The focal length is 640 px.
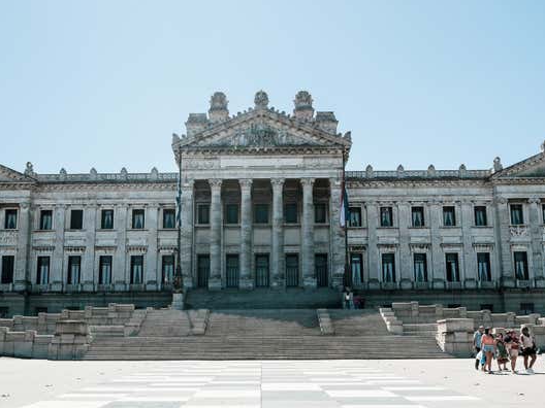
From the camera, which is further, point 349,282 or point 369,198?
point 369,198

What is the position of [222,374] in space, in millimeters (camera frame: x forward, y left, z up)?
(21760, 1716, -5866)

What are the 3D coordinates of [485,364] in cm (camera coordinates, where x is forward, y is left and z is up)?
(2338, -793, -597)

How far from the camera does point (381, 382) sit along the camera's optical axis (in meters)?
18.3

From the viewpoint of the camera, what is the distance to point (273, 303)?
49746 millimetres

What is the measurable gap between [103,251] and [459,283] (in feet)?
109

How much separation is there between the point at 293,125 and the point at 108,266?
2176cm

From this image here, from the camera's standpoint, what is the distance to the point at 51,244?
59983mm

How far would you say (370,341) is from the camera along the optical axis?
3383cm

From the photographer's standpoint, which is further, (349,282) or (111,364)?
(349,282)

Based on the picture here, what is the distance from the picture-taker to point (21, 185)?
59889 millimetres

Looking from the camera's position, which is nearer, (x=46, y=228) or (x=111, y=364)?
(x=111, y=364)

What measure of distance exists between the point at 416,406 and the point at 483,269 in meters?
48.6

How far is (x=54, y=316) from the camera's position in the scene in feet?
139

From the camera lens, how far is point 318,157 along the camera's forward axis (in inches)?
2162

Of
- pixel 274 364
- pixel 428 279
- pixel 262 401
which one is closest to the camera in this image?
pixel 262 401

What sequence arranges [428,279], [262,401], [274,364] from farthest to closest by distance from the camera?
[428,279], [274,364], [262,401]

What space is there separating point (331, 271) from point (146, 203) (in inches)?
739

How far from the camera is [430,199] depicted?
195 feet

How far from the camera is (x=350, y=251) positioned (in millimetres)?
58360

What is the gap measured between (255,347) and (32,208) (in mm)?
35629

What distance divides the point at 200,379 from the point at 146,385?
7.86ft

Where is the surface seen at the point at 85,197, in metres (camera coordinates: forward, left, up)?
(60.63, 17.74, 0.63)
